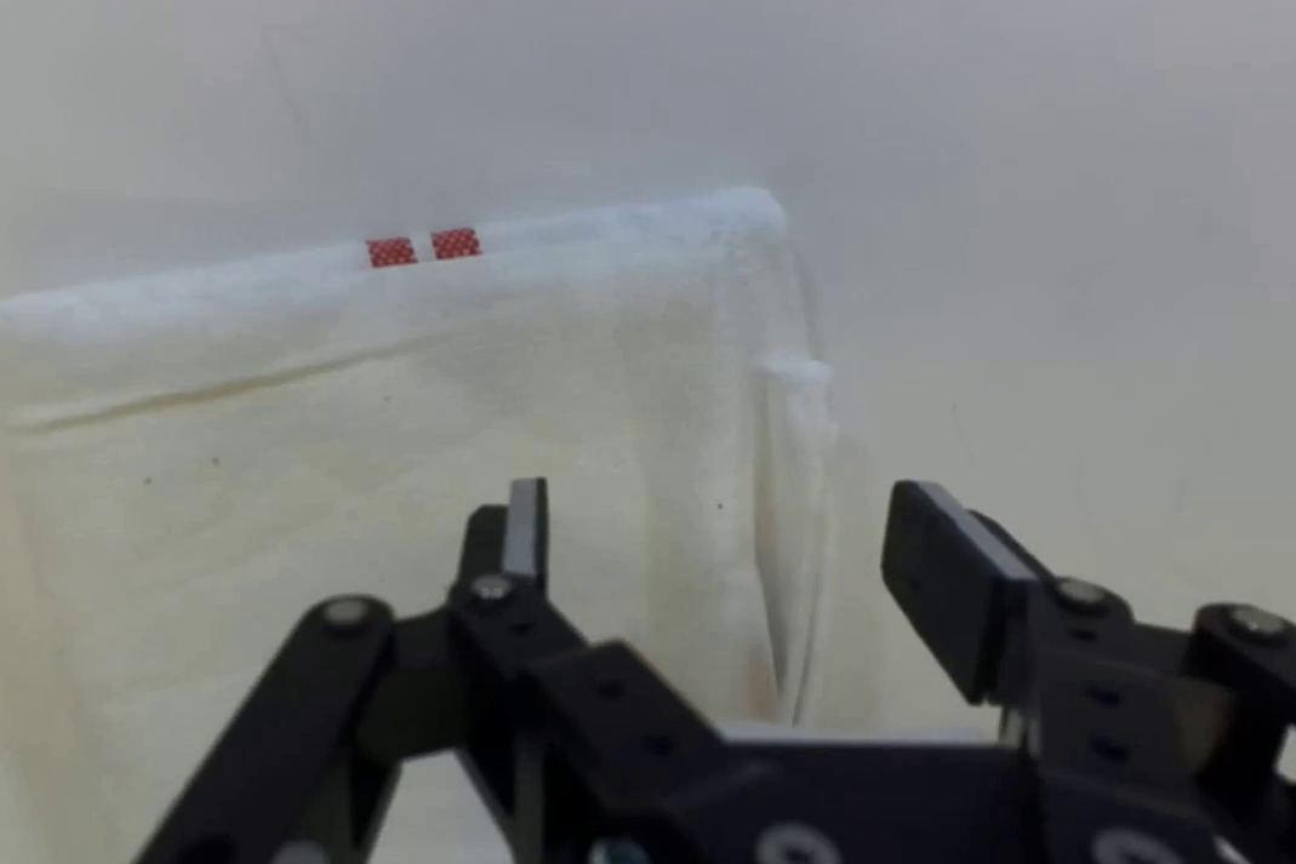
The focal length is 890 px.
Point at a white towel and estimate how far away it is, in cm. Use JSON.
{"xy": [275, 411], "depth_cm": 19.7}
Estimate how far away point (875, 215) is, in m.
0.200
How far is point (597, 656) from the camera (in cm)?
10.2
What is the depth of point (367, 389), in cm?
19.8
